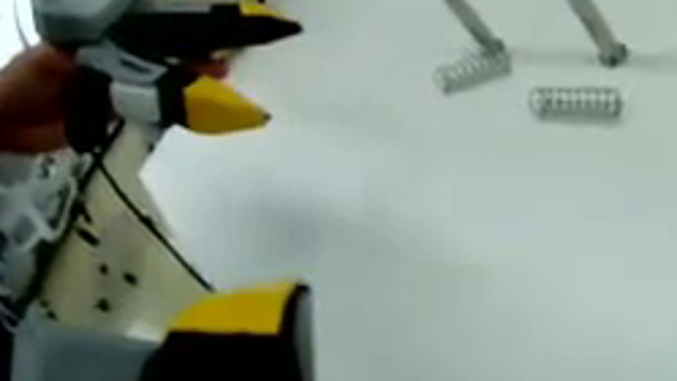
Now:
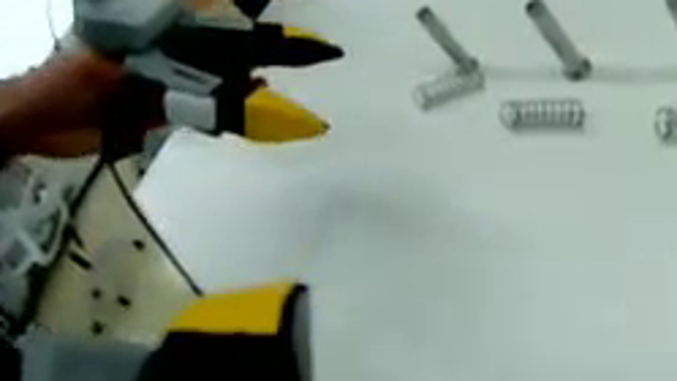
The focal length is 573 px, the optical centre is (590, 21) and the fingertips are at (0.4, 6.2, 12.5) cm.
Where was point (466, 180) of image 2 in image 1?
[489, 171]
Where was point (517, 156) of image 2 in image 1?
[547, 146]
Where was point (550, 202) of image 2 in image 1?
[583, 198]
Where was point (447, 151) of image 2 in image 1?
[470, 139]
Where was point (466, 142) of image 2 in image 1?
[491, 130]
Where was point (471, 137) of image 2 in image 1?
[497, 125]
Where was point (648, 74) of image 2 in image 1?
out of view
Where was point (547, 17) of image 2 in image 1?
out of view
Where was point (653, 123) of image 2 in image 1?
out of view
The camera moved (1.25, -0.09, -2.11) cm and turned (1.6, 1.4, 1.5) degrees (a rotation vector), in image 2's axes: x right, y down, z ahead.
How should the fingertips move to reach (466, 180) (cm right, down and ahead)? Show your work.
Same point in image 1: (489, 171)
Lens distortion: too large to triangulate
Estimated depth ≈ 32.2 cm
Right of the camera ≈ -7.3 cm
Down from the camera ≈ 9.4 cm
From the fingertips = (right, down, depth) - fingertips = (-7.3, 9.4, 32.2) - (0.4, 6.2, 12.5) = (-7.7, 3.2, 19.7) cm
Would the fingertips close on that exact spot? no
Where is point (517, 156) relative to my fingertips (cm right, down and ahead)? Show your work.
Same point in image 1: (547, 146)
Lens distortion: small
With the camera's turn undone = (547, 146) rotated by (-1.6, -1.4, -1.5) degrees = (536, 164)
Disparity in x = 536 - 517 = 19 px
Pixels from centre = 536 - 590 = -54 px
Depth = (focal length · move right - pixels from centre · move ahead) / disparity = (573 · 1.25 - (-54) · (-2.11)) / 19 = (716.25 - 113.94) / 19 = 602.31 / 19 = 31.7 cm
Right of the camera ≈ -4.1 cm
Down from the camera ≈ 7.7 cm
From the fingertips = (right, down, depth) - fingertips = (-4.1, 7.7, 31.7) - (0.4, 6.2, 12.5) = (-4.5, 1.5, 19.2) cm
Would the fingertips close on that exact spot? no
